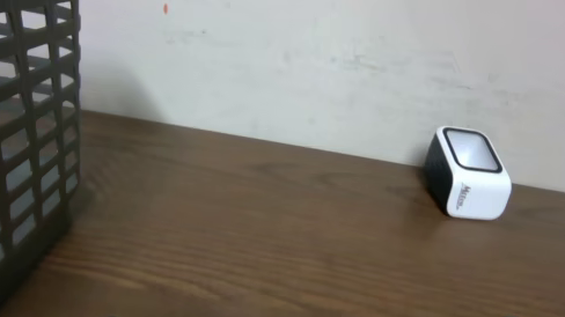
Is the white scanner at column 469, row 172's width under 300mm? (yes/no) Yes
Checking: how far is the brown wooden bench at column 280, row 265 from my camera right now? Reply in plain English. The distance between the lens and the brown wooden bench at column 280, row 265 is 364mm.
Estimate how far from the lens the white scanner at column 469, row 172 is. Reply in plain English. From the viewpoint of this photo, the white scanner at column 469, row 172 is 477mm away.
